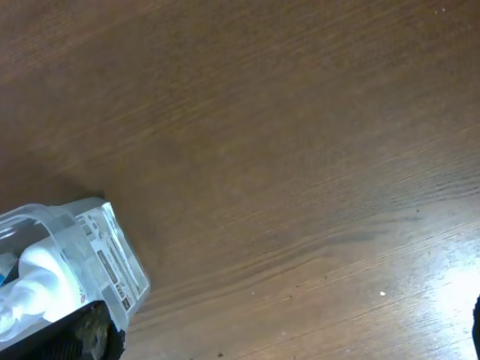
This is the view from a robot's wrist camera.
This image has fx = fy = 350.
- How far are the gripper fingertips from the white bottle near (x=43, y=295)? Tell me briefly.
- Roughly 227 mm.
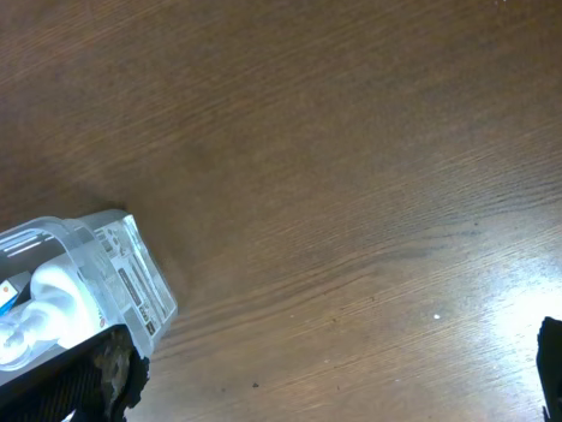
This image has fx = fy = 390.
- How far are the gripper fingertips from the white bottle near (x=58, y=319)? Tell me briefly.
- Roughly 225 mm.
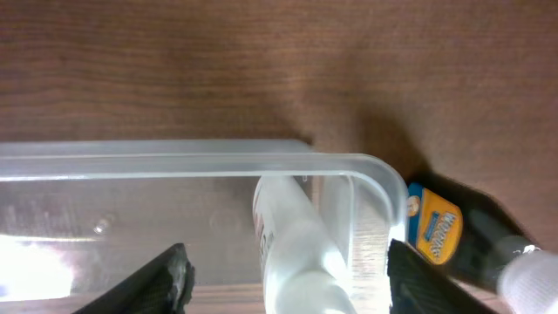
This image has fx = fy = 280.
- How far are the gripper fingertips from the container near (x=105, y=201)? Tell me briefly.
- Roughly 153 mm.
